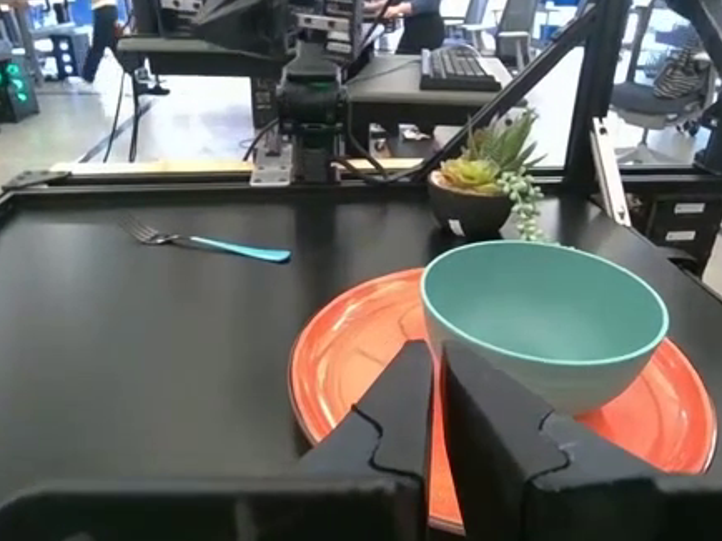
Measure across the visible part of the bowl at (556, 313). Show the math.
Physical span ≈ 14.7 cm
Edge pixels: (429, 265), (645, 364)
Span in the image = √((645 - 429)² + (364 - 265)²) = 238 px
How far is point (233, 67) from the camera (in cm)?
102.1
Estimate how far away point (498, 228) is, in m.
0.579
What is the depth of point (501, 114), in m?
0.664
